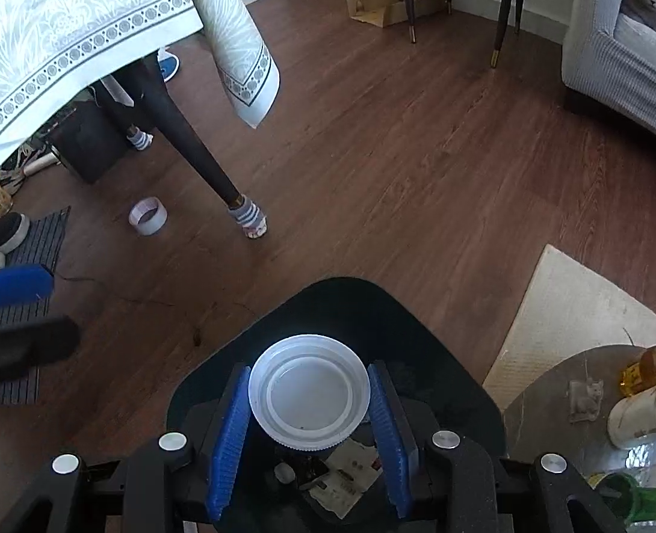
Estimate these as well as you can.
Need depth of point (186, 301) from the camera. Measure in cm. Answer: 65.7 cm.
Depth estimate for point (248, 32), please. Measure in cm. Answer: 34.1 cm.
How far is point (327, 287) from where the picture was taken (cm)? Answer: 31.9 cm.
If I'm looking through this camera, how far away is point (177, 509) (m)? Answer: 0.059 m.
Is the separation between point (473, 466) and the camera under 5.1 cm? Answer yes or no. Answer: No.
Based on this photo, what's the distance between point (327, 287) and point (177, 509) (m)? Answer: 0.263 m.
